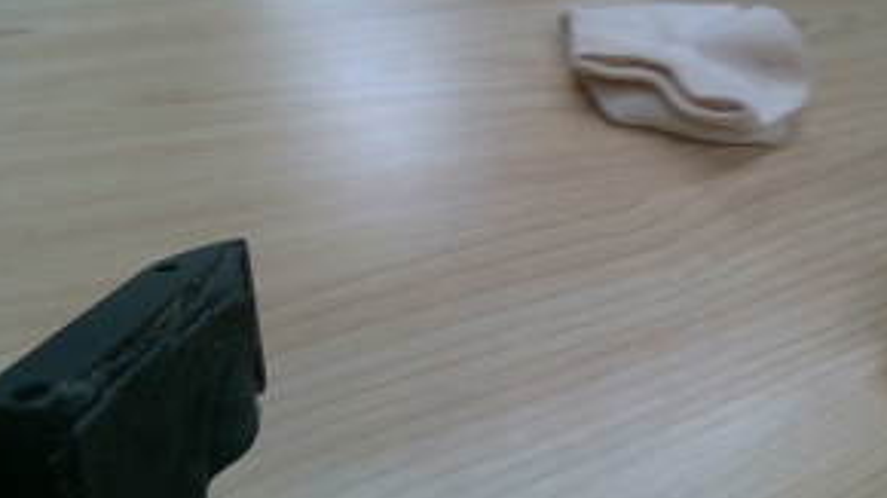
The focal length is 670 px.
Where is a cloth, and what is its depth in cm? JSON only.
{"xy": [689, 68], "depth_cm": 24.5}
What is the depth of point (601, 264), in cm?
20.6
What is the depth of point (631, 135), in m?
0.253
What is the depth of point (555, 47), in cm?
28.9
